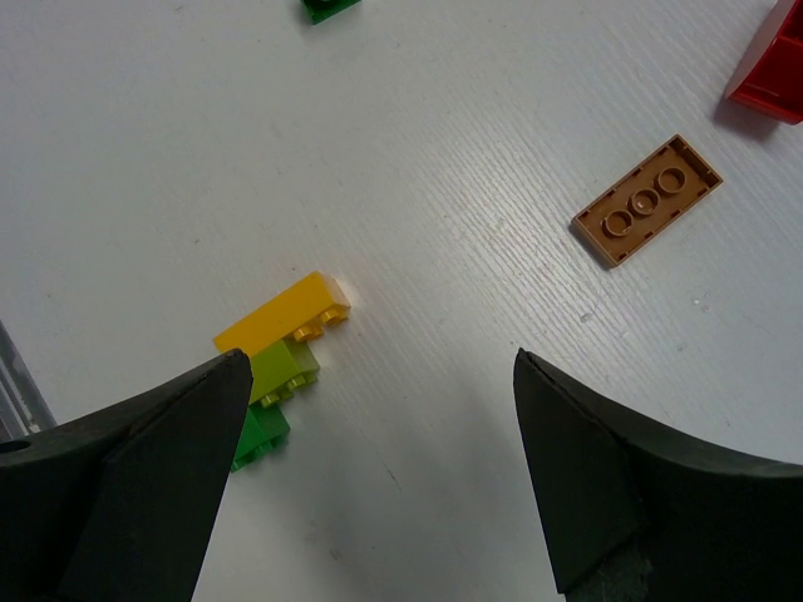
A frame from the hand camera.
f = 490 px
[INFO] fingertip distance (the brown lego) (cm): 18
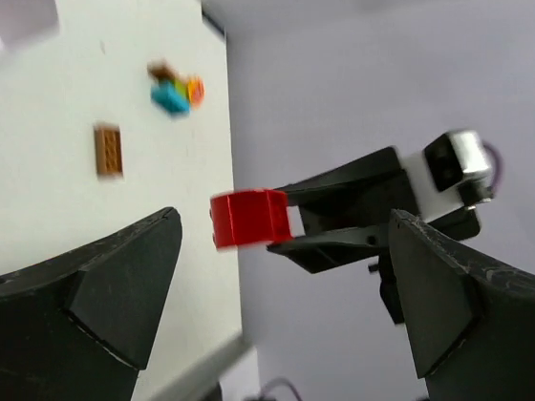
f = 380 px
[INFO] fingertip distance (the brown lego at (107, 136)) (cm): 40
